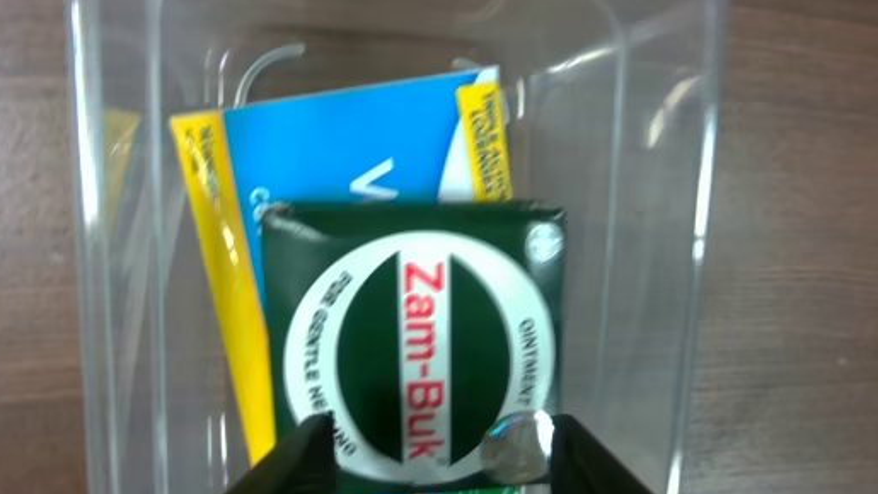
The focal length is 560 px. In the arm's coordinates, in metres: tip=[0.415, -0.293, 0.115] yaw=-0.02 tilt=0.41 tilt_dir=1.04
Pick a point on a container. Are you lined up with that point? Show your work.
Container: at (590, 12)
Where the gripper would land: (417, 384)
Gap right in the picture ≈ 0.084 m
Gap up in the picture ≈ 0.115 m
Picture right, in the arm's axes = (cos(yaw), sin(yaw)) = (cos(-0.02), sin(-0.02)) = (1.000, -0.020)
Picture up, in the arm's axes = (-sin(yaw), cos(yaw)) = (0.020, 1.000)
Move = gap right × picture right + gap up × picture up = 0.084 × (1.000, -0.020) + 0.115 × (0.020, 1.000) = (0.086, 0.113) m
Target = tip + move = (0.415, -0.293) + (0.086, 0.113) = (0.501, -0.180) m
Distance to move = √(0.086² + 0.113²) = 0.142 m
Lined up (within 0.02 m)? 0.142 ≥ 0.02, so no
